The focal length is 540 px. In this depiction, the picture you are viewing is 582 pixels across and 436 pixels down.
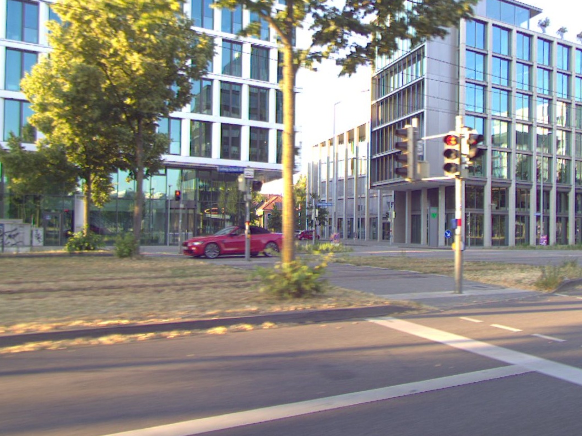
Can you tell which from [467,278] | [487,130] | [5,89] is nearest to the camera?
[467,278]

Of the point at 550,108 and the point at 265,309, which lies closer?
the point at 265,309

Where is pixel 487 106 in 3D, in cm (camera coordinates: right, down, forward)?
(2221, -1213, 6132)

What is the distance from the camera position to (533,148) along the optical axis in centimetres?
6520

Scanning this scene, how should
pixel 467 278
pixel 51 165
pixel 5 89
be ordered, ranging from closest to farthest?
pixel 467 278 → pixel 51 165 → pixel 5 89

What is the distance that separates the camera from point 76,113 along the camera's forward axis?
1878cm

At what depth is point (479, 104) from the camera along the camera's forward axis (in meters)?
61.6

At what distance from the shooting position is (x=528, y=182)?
65064mm

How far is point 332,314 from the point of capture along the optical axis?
25.9ft

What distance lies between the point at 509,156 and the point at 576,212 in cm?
1711

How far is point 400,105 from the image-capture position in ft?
214

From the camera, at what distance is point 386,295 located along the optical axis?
30.0 ft

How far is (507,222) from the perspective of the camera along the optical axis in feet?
208

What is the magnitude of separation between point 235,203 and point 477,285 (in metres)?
38.1

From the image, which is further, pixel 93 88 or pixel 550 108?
pixel 550 108

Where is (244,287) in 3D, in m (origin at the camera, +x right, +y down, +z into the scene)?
(-0.85, 1.23, 10.12)

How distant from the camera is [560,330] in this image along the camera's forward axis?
7276mm

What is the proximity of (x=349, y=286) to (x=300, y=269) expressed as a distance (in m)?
2.19

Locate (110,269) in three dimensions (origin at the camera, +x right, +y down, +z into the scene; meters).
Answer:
(-4.42, 1.22, 13.39)

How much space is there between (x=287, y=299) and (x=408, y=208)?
64.1 meters

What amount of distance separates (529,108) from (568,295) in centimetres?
6087

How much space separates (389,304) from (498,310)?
1.85m

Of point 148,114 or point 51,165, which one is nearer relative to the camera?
point 148,114
